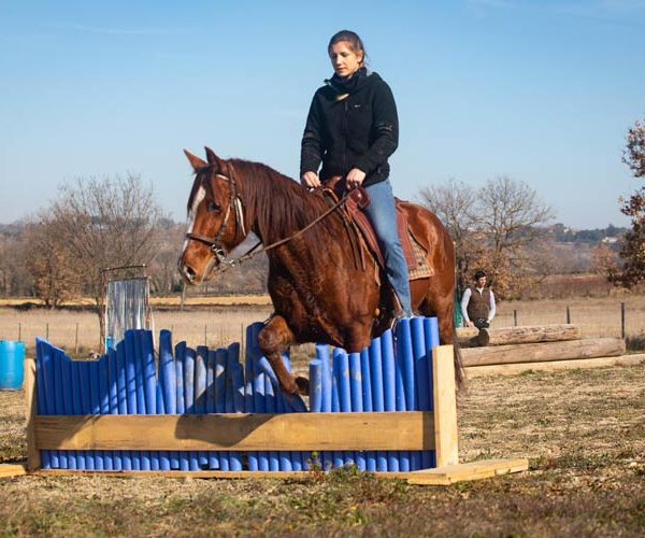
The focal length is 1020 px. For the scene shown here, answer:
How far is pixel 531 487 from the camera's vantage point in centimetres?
666

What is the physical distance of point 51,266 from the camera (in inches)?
2501

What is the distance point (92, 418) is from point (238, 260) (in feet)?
7.19

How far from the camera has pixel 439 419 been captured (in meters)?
7.23

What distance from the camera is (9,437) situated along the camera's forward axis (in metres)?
11.5

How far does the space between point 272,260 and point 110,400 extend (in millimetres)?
2036

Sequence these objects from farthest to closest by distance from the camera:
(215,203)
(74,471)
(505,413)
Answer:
(505,413), (74,471), (215,203)

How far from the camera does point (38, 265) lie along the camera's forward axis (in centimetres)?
6525

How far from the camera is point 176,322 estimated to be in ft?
135

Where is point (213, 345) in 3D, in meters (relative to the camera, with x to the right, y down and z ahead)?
(-3.37, 2.37, 31.52)

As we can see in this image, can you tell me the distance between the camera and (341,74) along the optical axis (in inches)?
336

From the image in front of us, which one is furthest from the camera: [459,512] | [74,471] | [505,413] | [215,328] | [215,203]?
[215,328]

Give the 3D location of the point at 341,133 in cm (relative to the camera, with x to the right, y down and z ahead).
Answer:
(16, -113, 857)

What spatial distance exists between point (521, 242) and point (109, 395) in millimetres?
46978

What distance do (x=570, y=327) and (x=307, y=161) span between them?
1276cm

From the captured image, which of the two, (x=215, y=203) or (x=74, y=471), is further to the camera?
(x=74, y=471)

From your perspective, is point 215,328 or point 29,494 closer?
point 29,494

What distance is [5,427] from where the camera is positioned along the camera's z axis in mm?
12742

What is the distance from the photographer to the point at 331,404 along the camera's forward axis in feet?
25.4

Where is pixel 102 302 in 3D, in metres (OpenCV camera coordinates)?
(-7.45, 1.15, 34.59)

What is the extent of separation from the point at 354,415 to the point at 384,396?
265mm

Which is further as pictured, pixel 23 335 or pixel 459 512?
pixel 23 335

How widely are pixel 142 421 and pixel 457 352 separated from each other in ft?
11.0
